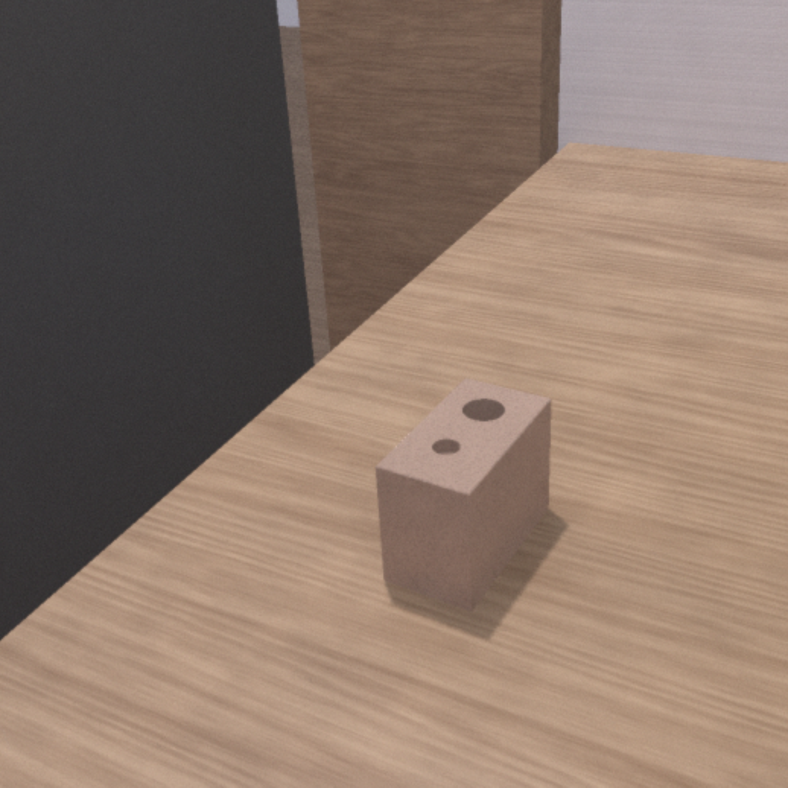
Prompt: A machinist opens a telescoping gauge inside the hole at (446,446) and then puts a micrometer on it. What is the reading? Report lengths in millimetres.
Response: 13 mm.

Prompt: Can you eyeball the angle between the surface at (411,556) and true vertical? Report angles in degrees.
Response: 0 degrees.

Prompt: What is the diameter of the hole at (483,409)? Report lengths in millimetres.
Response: 20 mm.

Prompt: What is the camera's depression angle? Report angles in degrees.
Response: 31 degrees.

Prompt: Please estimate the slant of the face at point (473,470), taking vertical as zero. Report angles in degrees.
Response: 90 degrees.

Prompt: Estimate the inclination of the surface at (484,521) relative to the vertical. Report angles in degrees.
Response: 0 degrees.

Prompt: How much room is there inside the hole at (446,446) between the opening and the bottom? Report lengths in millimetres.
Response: 7 mm.

